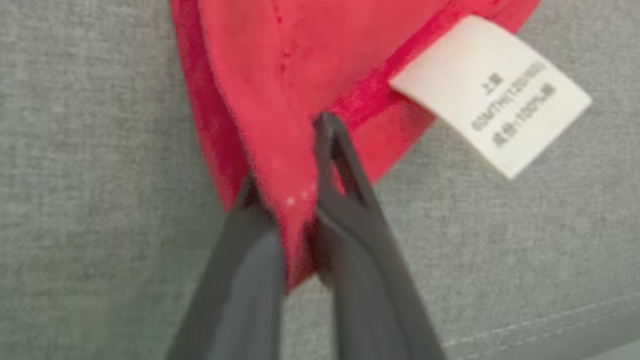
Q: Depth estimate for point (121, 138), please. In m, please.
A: 0.098 m
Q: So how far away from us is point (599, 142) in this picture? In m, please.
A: 0.179 m
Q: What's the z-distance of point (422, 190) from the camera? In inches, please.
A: 5.4 in
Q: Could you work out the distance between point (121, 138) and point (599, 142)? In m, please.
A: 0.153 m
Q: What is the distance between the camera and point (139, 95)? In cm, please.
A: 10.0 cm
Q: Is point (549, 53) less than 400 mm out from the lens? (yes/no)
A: yes
